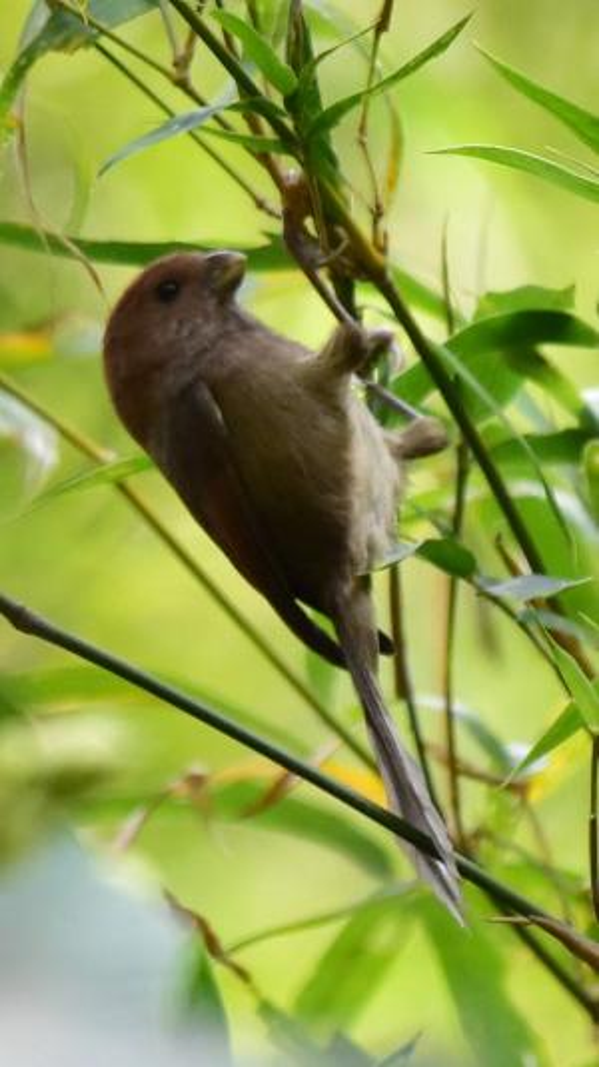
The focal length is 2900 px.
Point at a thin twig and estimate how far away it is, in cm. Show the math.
Position in the image: (454, 582)
Endpoints: (442, 240), (460, 840)
Size in the image = sqrt((460 - 442)**2 + (840 - 240)**2) = 600 px
Physical size ~ 9.2 cm
Distance from the camera = focal length * physical size / size in the image = 2900 * 9.2 / 600 = 44.5 cm
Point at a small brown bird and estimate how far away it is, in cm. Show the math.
Position in the image: (278, 474)
Endpoints: (170, 258), (458, 912)
Size in the image = sqrt((458 - 170)**2 + (912 - 258)**2) = 715 px
Physical size ~ 12.7 cm
Distance from the camera = focal length * physical size / size in the image = 2900 * 12.7 / 715 = 51.5 cm
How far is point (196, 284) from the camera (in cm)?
53.2
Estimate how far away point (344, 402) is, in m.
0.52
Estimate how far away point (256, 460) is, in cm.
51.4
